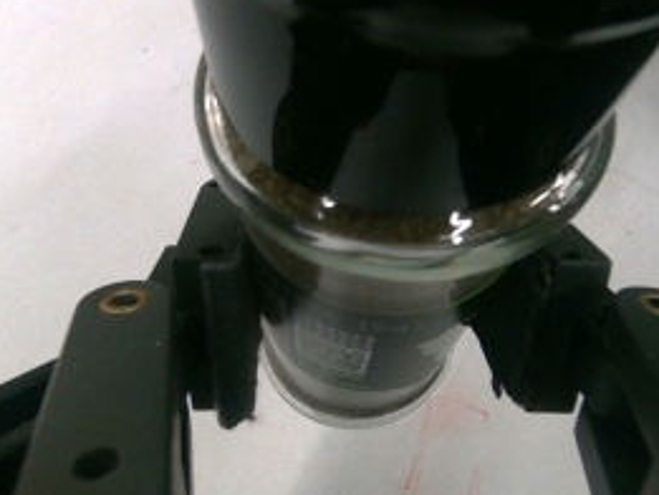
The segment joining the jar seen at (x=385, y=218) and the spot at pixel (x=74, y=405) has a length of 4.1 centimeters.
Between the spot at pixel (x=617, y=172) and the spot at pixel (x=74, y=405), the more distant from the lens is the spot at pixel (x=617, y=172).
Of the spot at pixel (x=167, y=79) and the spot at pixel (x=645, y=322), the camera is closer to the spot at pixel (x=645, y=322).
The distance from the camera to the jar seen at (x=385, y=218) is 6.6 centimeters.
